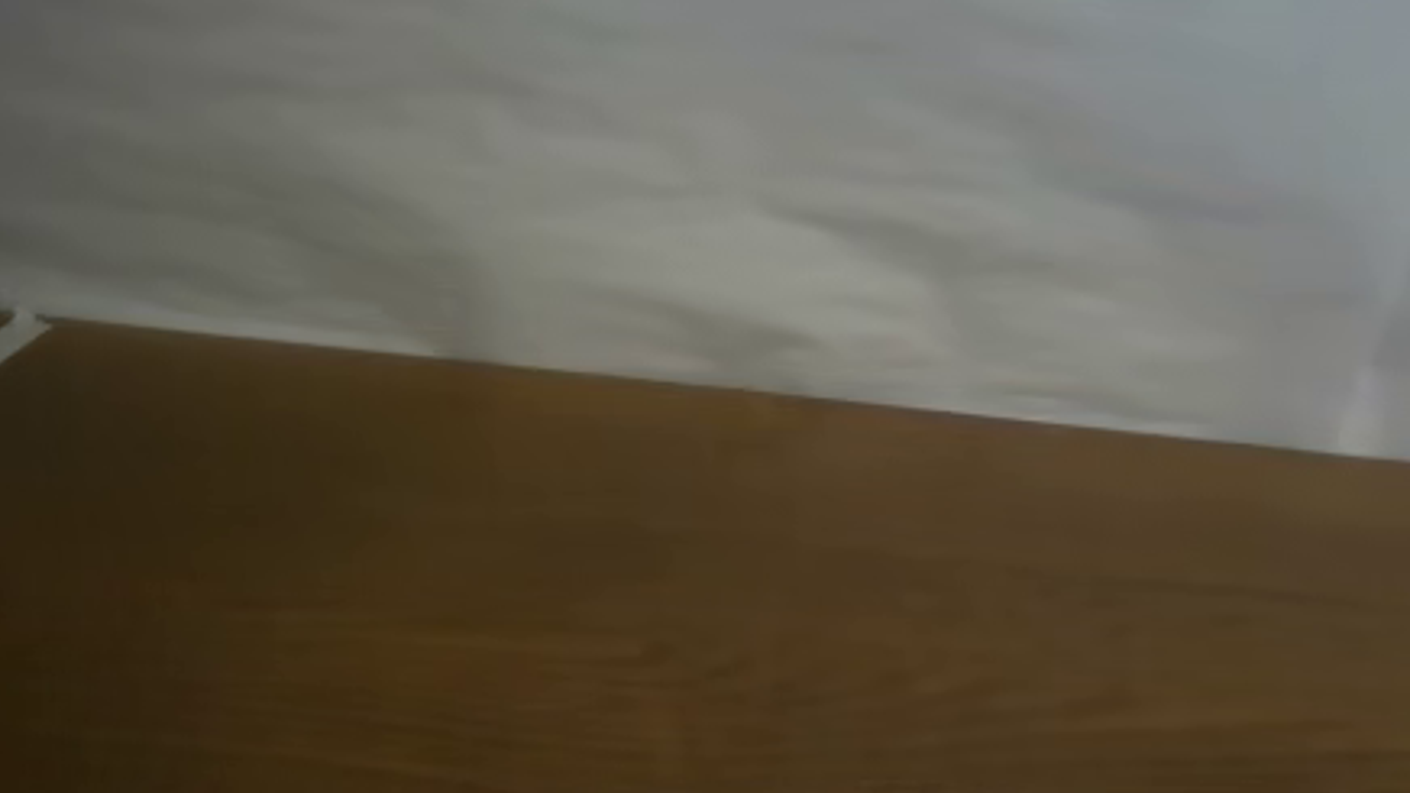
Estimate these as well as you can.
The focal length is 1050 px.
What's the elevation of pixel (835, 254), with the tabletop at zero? 8.6 centimetres
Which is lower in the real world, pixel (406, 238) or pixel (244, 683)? pixel (244, 683)
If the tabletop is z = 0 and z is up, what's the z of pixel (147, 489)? 0.0 centimetres
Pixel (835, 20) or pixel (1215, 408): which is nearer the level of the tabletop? pixel (1215, 408)
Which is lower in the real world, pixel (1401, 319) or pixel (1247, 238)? pixel (1401, 319)
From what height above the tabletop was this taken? 25.2 centimetres
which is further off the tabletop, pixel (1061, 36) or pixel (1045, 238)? pixel (1061, 36)
